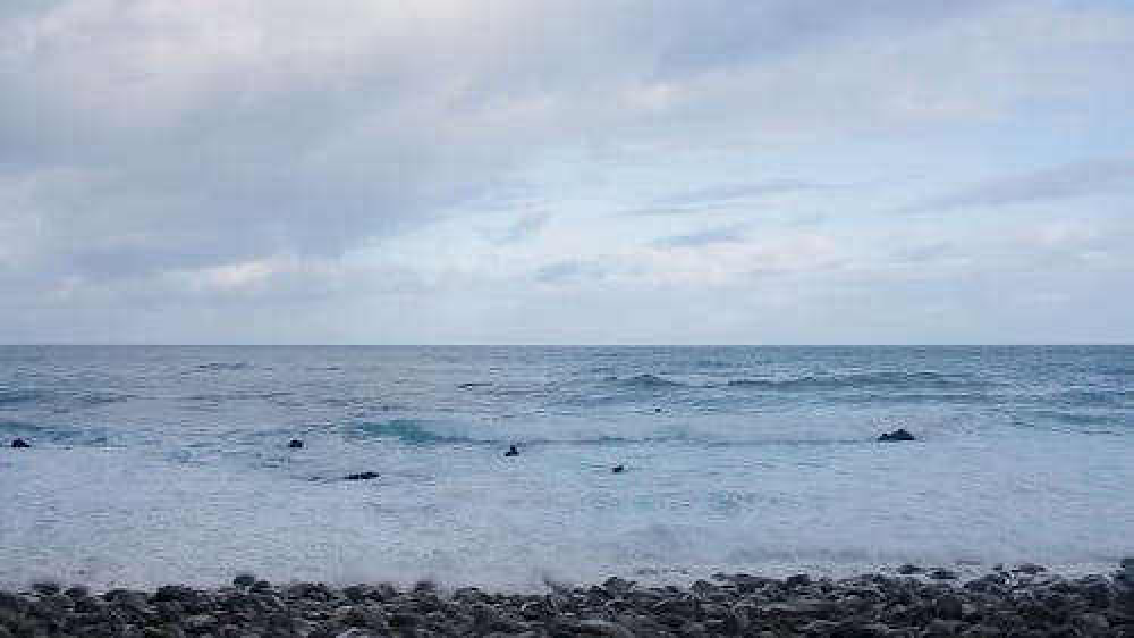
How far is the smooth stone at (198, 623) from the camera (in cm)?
860.5
